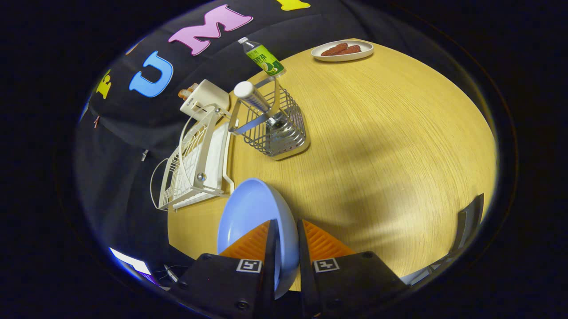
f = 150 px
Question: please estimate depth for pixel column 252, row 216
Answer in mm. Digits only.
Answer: 194

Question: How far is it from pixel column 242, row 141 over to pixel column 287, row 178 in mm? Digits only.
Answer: 166

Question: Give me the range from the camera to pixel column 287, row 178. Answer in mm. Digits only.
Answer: 204

